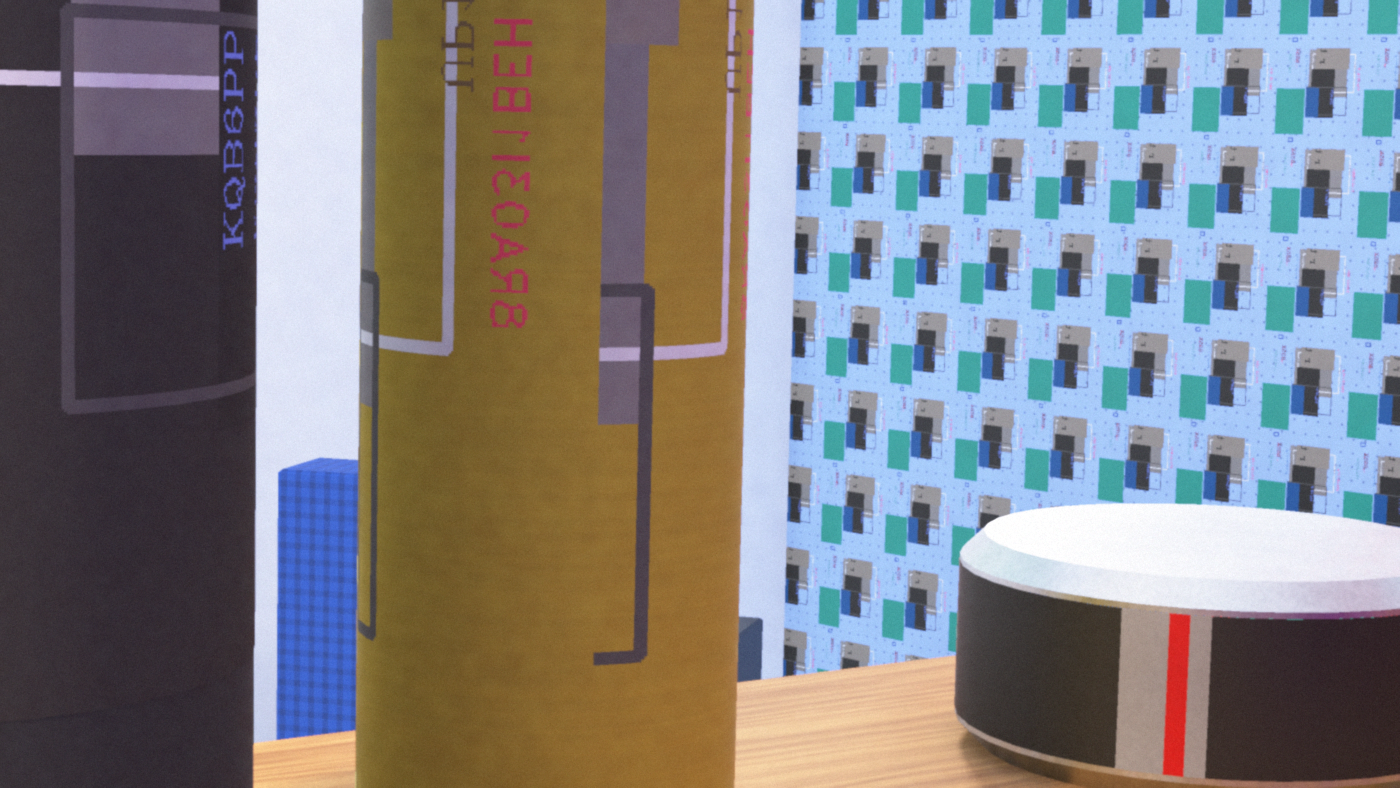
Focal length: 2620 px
- distance from camera to the can at (1183, 647)? I need it in inches.
- 15.6 in, roughly.
- distance from camera to the spot at (1174, 404)? I need it in inches.
- 172.2 in, roughly.
- distance from camera to the spot at (335, 766)? I need it in inches.
- 16.2 in, roughly.
- distance from camera to the spot at (494, 546)? I need it in inches.
- 13.3 in, roughly.
- distance from camera to the spot at (58, 43)? I need it in inches.
- 10.5 in, roughly.
- distance from camera to the spot at (621, 353)? I need it in inches.
- 13.3 in, roughly.
- What's the camera's distance to the spot at (1183, 317)? I need it in inches.
- About 171.3 in from the camera.
